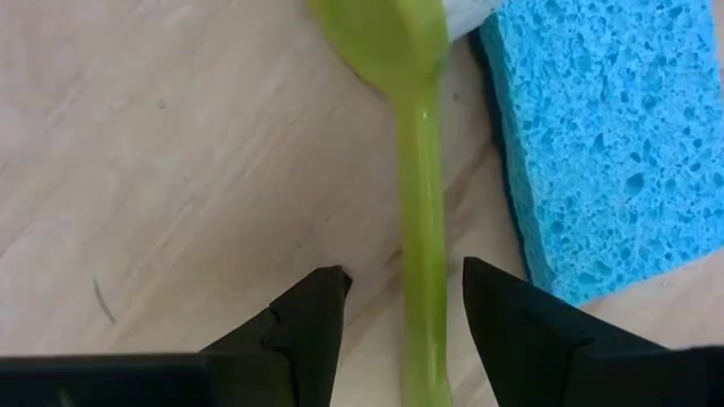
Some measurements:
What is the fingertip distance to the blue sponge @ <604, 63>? approximately 7.8 centimetres
